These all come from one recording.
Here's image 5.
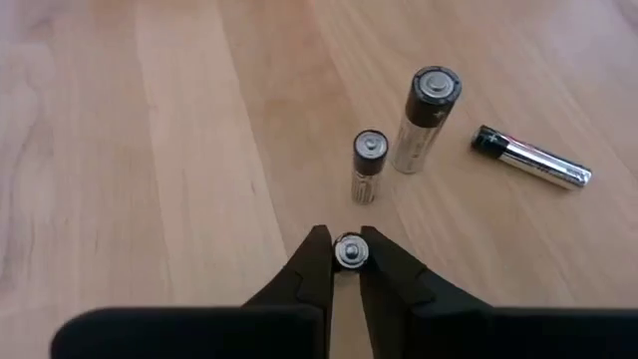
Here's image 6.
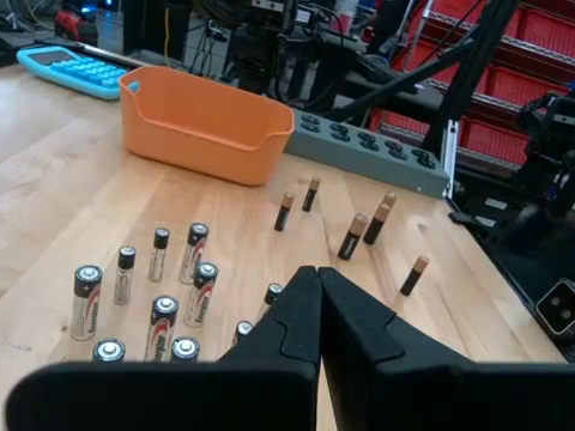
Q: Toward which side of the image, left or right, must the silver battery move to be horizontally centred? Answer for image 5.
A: left
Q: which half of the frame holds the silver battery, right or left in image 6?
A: left
